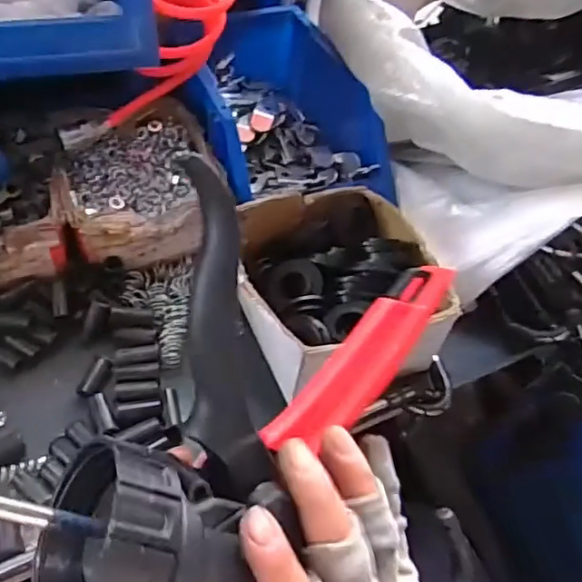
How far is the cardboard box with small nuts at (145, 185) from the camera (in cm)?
54.4
